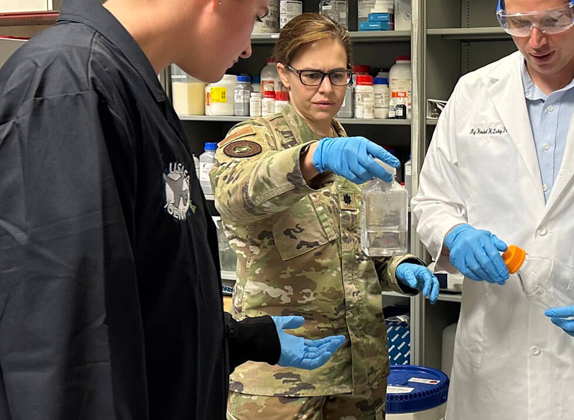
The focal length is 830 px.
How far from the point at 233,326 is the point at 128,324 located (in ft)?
2.09

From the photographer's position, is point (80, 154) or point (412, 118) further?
point (412, 118)

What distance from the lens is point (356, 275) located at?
2.00 meters

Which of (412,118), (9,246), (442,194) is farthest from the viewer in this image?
(412,118)

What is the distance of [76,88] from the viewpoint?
3.01ft

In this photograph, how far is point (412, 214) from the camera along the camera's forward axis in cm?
324

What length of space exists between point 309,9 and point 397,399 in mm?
1765

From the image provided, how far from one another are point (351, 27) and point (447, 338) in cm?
140

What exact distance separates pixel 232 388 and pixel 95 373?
45.7 inches

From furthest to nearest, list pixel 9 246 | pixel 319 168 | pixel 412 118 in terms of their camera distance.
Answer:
pixel 412 118 > pixel 319 168 > pixel 9 246

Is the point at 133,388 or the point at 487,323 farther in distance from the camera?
the point at 487,323

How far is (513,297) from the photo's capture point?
1898 millimetres

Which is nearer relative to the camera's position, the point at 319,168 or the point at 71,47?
the point at 71,47

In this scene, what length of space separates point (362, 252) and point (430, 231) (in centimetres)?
17

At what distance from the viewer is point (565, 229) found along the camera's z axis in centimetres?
183

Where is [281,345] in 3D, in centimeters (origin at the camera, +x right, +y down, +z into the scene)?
(-1, 27, 165)

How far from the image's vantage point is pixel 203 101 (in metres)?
3.64

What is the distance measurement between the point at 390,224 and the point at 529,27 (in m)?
0.64

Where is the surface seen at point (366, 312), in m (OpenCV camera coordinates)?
(0.19, 0.25, 2.00)

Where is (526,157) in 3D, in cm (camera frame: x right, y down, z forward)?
(55, -12, 188)

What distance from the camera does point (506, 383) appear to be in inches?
74.7

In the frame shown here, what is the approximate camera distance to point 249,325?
158 cm

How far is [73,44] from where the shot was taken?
0.97 meters
